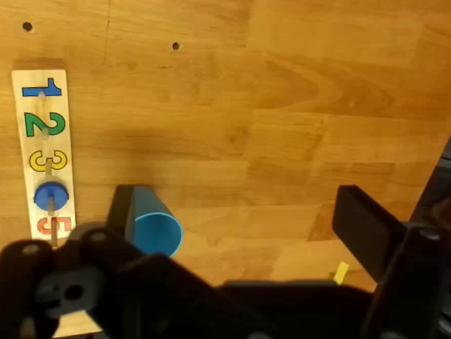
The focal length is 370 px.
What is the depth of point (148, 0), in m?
0.398
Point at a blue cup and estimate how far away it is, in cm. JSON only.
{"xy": [158, 229], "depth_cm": 46.2}
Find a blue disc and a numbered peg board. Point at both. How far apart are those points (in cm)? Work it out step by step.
Blue disc: at (49, 188), depth: about 43.5 cm
Numbered peg board: at (38, 85), depth: about 39.9 cm
Gap across the image: about 11.4 cm
Depth gap = 43.5 - 39.9 = 3.6 cm
Total distance = sqrt(gap across the image^2 + depth gap^2) = sqrt(11.4^2 + 3.6^2) = 12.0 cm
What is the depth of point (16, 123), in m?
0.413
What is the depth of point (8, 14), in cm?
36.7
